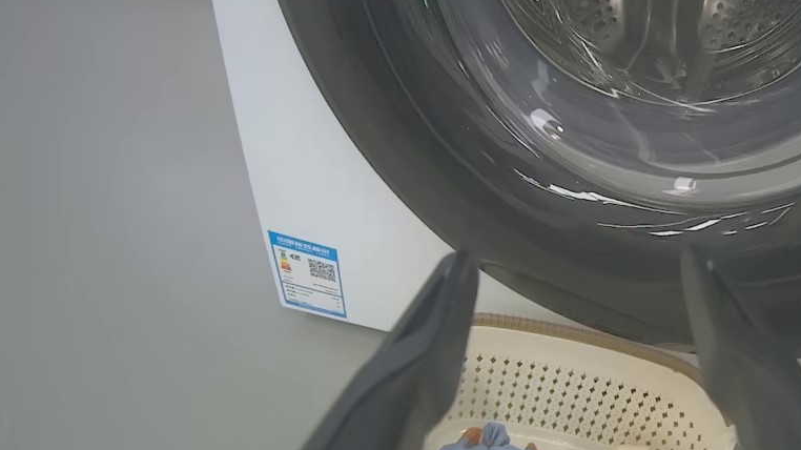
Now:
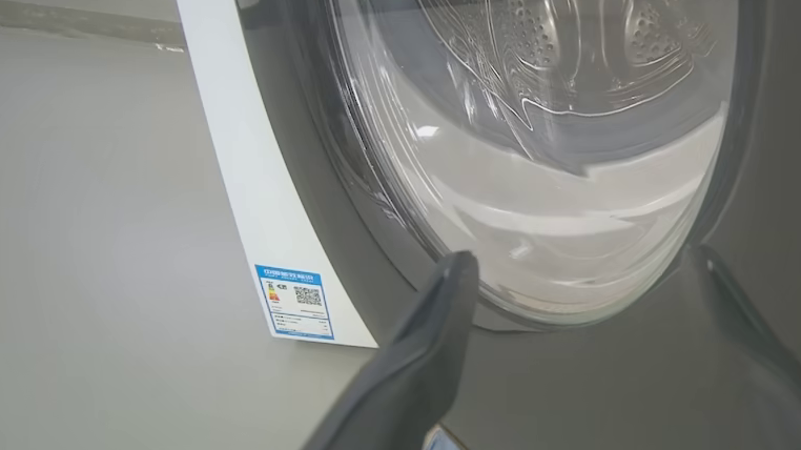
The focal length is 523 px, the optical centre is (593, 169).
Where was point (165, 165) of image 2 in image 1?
[197, 103]
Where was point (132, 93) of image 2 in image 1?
[175, 23]
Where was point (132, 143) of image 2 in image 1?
[167, 76]
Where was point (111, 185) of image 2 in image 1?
[140, 118]
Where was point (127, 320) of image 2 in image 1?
[135, 266]
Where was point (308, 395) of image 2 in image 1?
[312, 375]
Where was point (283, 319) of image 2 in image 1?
[294, 290]
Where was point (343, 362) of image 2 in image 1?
[353, 340]
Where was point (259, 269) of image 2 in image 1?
[272, 236]
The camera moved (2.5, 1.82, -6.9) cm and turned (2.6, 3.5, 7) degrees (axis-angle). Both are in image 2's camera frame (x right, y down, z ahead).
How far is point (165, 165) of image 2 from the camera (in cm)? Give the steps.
Same point in image 1: (197, 103)
Lens distortion: too large to triangulate
Depth ≈ 82.1 cm
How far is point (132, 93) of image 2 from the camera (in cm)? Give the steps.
Same point in image 1: (175, 23)
Lens distortion: too large to triangulate
Depth ≈ 98.2 cm
